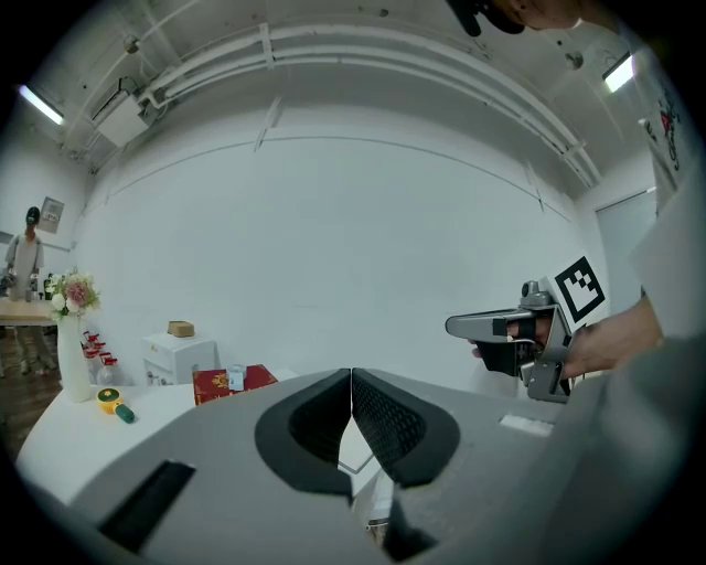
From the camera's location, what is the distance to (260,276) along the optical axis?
80.5 cm

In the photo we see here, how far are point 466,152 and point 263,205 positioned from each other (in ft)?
5.102

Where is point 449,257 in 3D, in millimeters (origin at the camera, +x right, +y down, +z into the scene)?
(553, -154, 886)

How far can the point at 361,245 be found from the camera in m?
0.855

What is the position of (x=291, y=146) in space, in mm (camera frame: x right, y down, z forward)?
(-415, -922, 891)

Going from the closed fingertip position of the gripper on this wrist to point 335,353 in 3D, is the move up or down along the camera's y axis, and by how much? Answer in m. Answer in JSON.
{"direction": "down", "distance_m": 0.292}

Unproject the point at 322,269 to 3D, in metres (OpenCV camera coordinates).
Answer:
(-0.158, -0.072, 0.828)

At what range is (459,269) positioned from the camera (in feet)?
2.900

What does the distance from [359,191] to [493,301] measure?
42.45 inches

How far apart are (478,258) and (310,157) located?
4.045 feet

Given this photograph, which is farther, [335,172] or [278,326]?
[335,172]

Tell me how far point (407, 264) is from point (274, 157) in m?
1.083

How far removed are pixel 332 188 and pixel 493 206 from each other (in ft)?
3.783

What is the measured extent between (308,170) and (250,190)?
14.61 inches

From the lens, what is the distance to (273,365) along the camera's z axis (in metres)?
0.765

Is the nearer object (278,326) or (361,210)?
(278,326)

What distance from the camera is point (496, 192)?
3.191 feet

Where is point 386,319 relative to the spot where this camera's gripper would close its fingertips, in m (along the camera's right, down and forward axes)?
(0.157, 0.126, 0.718)

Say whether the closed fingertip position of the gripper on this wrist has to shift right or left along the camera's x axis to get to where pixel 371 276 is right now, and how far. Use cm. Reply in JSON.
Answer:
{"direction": "right", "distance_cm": 7.9}

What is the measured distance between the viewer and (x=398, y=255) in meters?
0.865

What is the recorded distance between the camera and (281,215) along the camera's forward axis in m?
0.842

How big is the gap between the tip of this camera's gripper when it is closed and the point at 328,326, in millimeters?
722

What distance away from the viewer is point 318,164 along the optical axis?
2.908 feet

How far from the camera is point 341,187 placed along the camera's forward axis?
88.1cm
